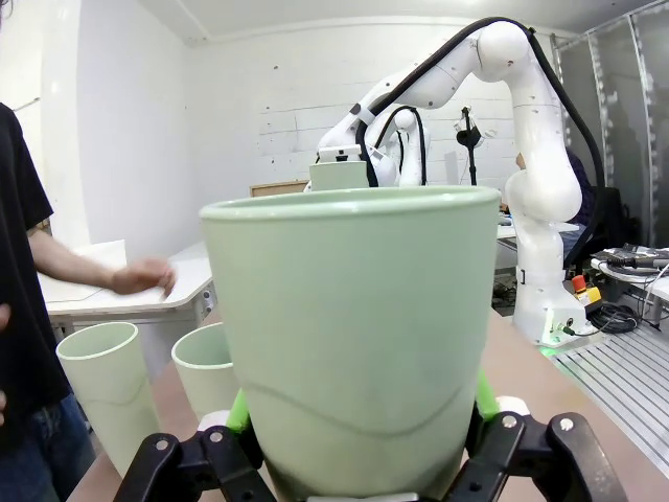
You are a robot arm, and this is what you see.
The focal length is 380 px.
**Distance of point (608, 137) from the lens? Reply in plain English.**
I'd estimate 3.03 meters.

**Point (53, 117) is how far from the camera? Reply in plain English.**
The depth is 1.47 meters.

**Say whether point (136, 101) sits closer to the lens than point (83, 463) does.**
No

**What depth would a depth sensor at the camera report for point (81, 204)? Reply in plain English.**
1.58 meters, roughly.

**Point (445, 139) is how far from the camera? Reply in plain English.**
Point (445, 139) sits about 3.20 meters away.

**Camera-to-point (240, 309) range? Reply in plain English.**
The camera is 0.08 meters from point (240, 309).

